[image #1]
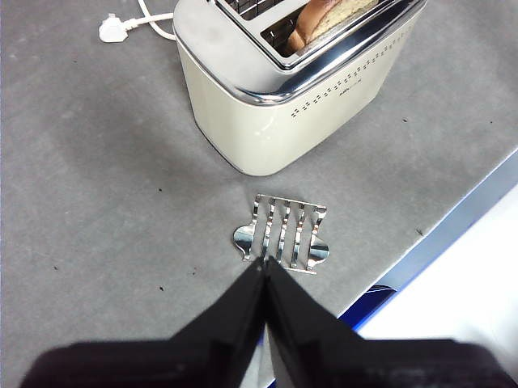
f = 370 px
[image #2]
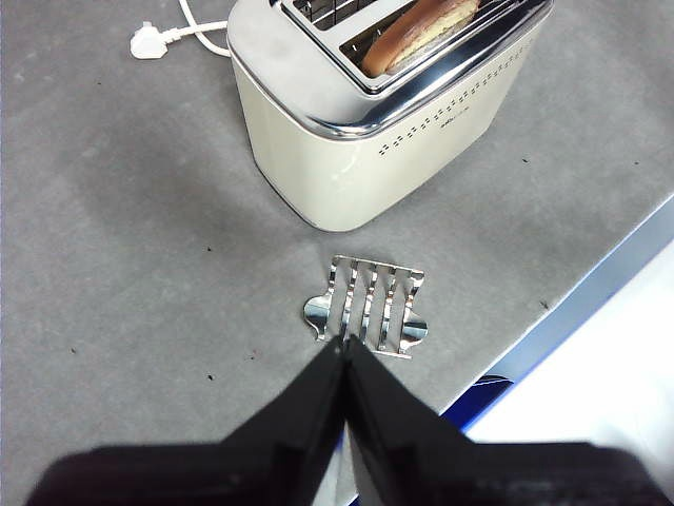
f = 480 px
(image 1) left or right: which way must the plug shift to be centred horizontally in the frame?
Right
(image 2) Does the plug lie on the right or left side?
Left
